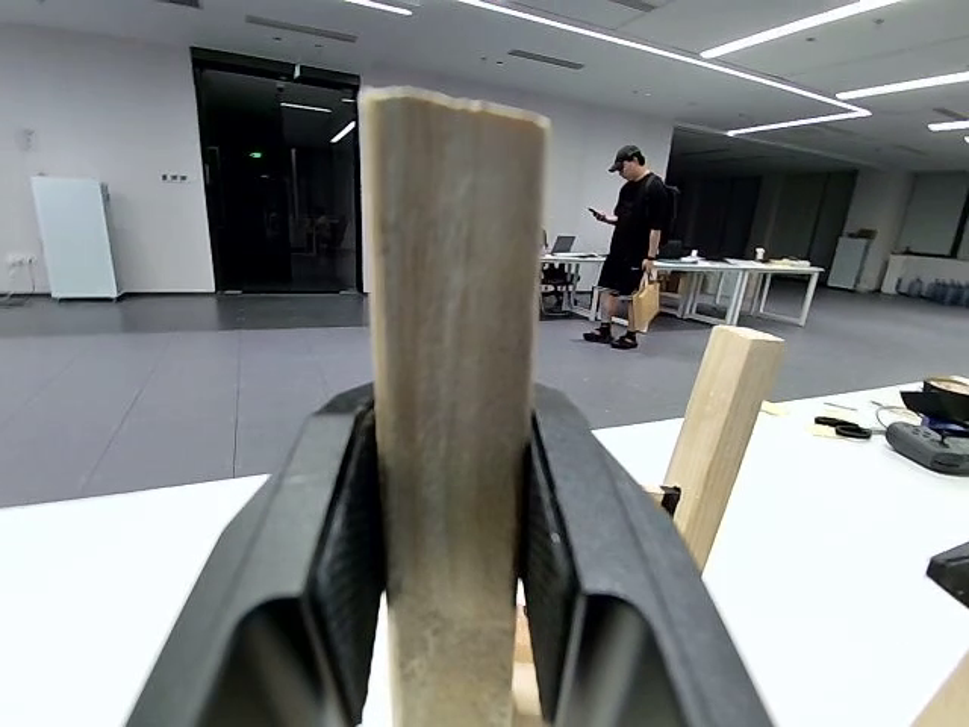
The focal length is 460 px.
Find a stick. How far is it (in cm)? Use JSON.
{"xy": [456, 173], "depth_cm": 6.0}
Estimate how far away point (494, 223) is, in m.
0.06
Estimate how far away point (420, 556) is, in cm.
7.6
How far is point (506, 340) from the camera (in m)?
0.07
